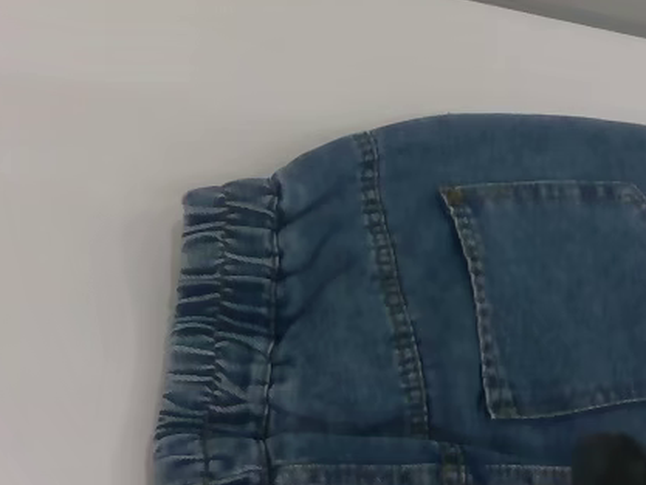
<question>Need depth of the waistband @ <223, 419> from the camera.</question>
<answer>around 0.368 meters</answer>
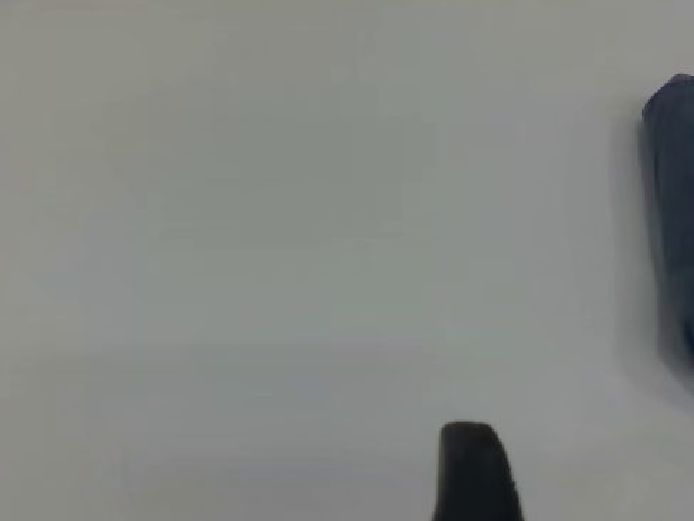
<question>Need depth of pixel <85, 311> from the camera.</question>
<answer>around 0.503 meters</answer>
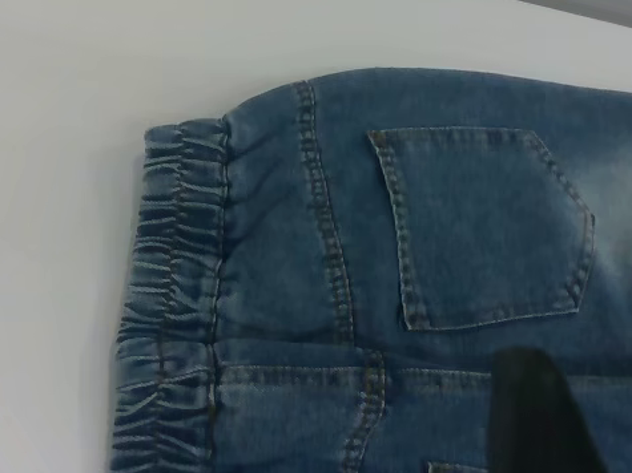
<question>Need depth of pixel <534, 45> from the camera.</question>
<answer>around 0.551 meters</answer>
